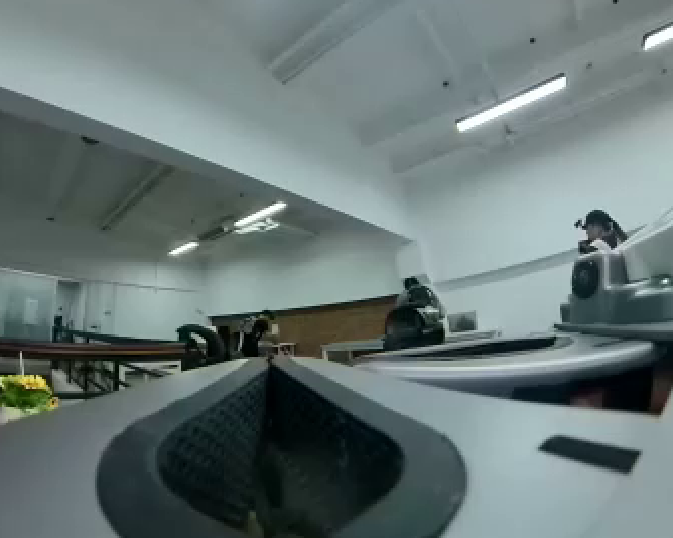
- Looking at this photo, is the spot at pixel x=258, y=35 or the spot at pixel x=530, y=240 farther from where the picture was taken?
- The spot at pixel x=530, y=240
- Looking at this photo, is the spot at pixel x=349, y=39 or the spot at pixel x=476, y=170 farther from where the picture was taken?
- The spot at pixel x=476, y=170
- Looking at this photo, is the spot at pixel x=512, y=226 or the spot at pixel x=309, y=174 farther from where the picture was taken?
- The spot at pixel x=512, y=226
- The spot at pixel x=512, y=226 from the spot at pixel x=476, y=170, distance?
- 3.0 feet
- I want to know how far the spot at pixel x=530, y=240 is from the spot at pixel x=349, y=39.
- 10.5 feet
